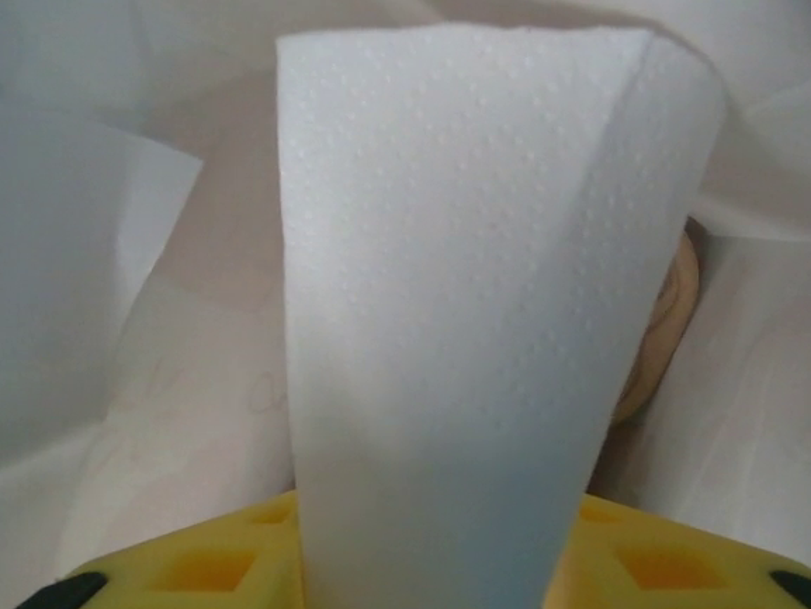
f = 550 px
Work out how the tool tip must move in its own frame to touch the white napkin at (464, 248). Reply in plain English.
The fingertips need to go 0.3 cm right, 5.3 cm up and 1.6 cm back.
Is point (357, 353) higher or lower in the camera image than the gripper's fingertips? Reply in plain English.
Point (357, 353) is higher in the camera image.
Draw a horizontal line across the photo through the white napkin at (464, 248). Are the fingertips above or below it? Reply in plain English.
The fingertips appear below the white napkin at (464, 248) in the photo.
